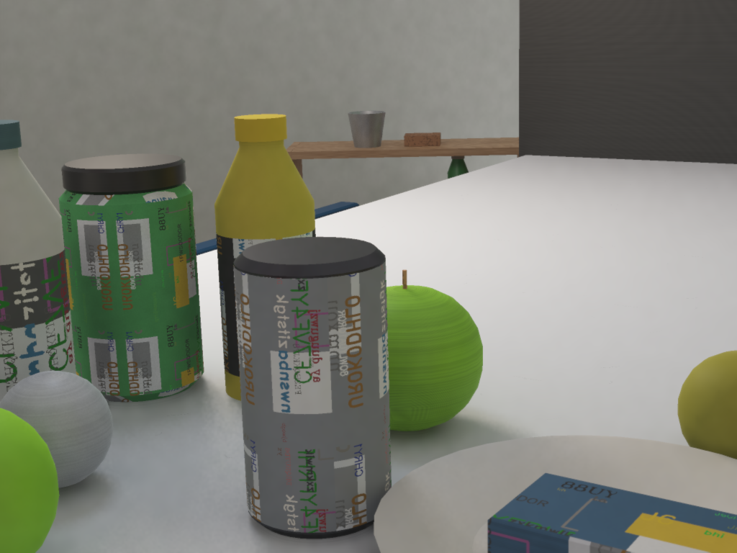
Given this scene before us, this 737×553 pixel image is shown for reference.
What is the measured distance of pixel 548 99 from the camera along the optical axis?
1.688 meters

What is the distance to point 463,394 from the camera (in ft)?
1.910

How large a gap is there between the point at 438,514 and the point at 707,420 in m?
0.139

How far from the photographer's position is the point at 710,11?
1539mm

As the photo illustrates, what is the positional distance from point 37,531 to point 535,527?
225 mm

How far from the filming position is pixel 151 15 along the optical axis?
4206 mm

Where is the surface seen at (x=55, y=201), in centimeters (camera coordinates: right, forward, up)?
(-114.3, 406.2, 27.4)

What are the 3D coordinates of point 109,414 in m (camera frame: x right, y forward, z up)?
(-0.126, 0.543, -0.067)

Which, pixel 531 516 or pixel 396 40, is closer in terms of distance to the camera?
pixel 531 516

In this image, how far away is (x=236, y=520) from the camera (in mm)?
504

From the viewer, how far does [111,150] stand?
4.183 metres

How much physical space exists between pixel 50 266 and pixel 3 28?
11.604ft

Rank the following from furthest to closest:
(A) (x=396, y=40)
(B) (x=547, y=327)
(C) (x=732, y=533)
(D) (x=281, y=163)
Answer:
(A) (x=396, y=40)
(B) (x=547, y=327)
(D) (x=281, y=163)
(C) (x=732, y=533)

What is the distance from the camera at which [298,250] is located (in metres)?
0.482

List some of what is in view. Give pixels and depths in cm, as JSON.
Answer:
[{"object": "ball", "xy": [65, 420], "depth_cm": 51.8}, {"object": "jar", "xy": [132, 275], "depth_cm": 64.0}]

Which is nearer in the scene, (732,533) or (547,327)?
(732,533)

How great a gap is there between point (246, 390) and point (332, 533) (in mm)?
72

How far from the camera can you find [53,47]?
3.967 m
